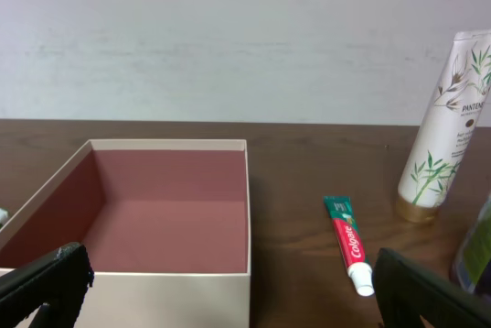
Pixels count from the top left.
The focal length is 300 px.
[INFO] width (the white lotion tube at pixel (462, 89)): 49 mm.
